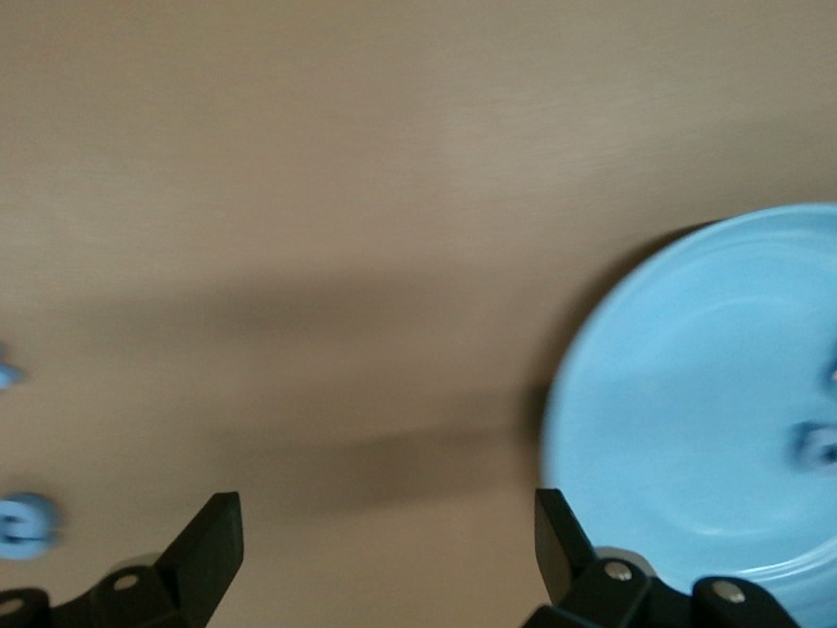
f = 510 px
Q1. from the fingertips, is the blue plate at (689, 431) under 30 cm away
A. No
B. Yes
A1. B. Yes

